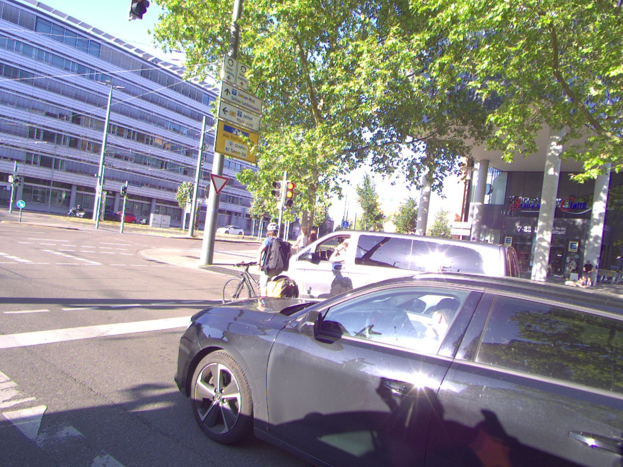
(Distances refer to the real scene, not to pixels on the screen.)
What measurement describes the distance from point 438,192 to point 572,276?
1309 centimetres

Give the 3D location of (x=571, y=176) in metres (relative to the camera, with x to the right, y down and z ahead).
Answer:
(7.80, -1.64, 11.14)

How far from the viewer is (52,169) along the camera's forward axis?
2135 inches

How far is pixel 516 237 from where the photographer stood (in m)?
33.7

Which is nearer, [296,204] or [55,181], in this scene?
[296,204]

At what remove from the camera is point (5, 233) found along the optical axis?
17.6 meters

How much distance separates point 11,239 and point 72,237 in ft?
15.4

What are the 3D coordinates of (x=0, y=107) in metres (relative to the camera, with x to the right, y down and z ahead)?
(-38.17, -14.83, 49.97)

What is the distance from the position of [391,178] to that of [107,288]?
42.7 ft

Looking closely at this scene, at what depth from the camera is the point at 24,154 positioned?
2045 inches

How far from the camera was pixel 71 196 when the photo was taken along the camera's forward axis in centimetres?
5668

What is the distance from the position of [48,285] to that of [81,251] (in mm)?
7633

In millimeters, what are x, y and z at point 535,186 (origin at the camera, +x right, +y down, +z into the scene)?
(24322, -4860, 40601)

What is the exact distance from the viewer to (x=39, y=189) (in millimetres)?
54556

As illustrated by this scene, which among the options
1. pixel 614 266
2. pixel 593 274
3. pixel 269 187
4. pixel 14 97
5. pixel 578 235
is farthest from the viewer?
pixel 14 97

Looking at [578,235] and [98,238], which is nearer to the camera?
[98,238]

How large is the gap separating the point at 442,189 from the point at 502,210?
856 inches

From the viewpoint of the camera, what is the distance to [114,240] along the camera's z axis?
22178 mm

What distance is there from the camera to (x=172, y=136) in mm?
67292

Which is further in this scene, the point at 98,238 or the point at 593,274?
the point at 593,274

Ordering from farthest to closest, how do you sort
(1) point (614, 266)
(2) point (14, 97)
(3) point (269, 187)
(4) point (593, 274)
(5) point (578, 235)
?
(2) point (14, 97)
(1) point (614, 266)
(5) point (578, 235)
(4) point (593, 274)
(3) point (269, 187)

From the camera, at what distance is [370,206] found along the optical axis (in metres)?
36.8

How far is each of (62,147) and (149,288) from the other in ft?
185
